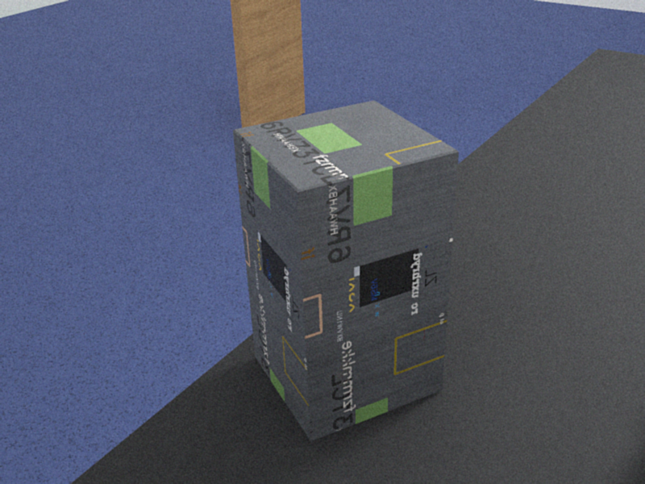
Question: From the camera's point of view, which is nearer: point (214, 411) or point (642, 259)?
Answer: point (214, 411)

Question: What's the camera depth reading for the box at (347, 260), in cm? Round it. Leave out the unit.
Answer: 31

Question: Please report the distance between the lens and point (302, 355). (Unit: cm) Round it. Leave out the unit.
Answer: 33

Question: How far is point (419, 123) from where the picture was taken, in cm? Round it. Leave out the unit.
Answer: 289

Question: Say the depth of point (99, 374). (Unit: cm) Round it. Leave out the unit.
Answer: 167

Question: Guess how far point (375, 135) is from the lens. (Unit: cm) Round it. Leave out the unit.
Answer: 33

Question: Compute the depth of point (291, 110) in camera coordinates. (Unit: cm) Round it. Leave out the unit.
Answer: 294

